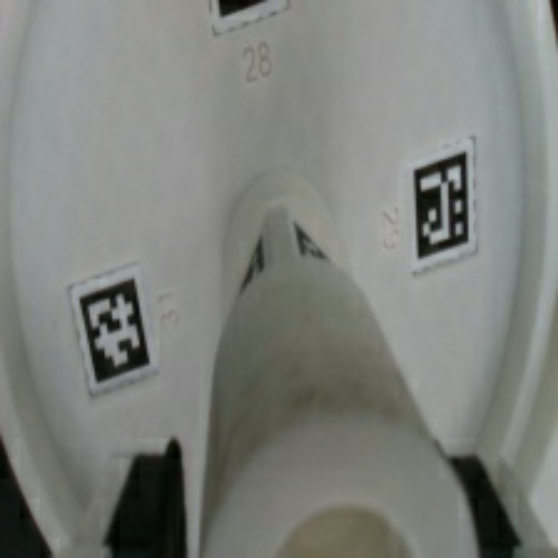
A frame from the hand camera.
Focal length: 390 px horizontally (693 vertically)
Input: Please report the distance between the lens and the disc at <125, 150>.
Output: Approximately 136mm
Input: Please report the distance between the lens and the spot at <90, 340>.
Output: Approximately 147mm
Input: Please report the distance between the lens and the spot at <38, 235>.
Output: Approximately 137mm
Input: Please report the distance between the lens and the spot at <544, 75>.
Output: Approximately 136mm
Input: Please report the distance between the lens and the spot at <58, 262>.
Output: Approximately 140mm
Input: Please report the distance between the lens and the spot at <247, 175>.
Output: Approximately 142mm
